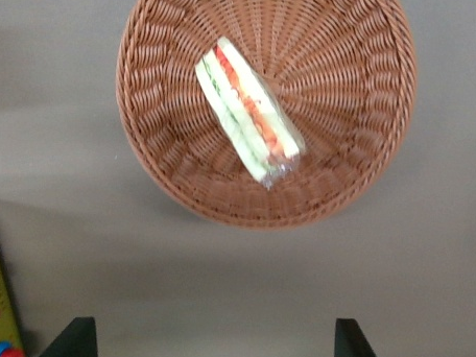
With respect to the fingers, the wicker basket at x=316, y=21 is located on the right.
In the camera picture, the vertical way to aim at the wicker basket at x=316, y=21 is up.
Along the tool axis, the wicker basket at x=316, y=21 sits beyond the tool tip by 277 mm.
